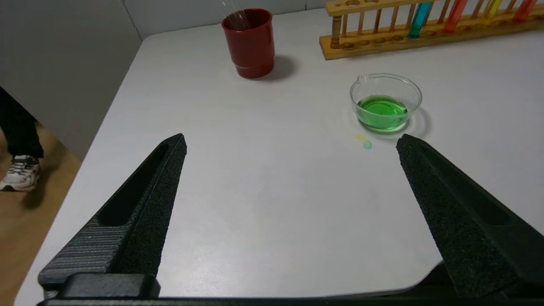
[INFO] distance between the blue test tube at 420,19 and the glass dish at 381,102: 19.1 centimetres
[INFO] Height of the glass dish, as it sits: 4.0 centimetres
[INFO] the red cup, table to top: 8.9 centimetres
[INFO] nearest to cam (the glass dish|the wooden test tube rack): The glass dish
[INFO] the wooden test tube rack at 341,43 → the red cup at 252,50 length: 17.3 centimetres
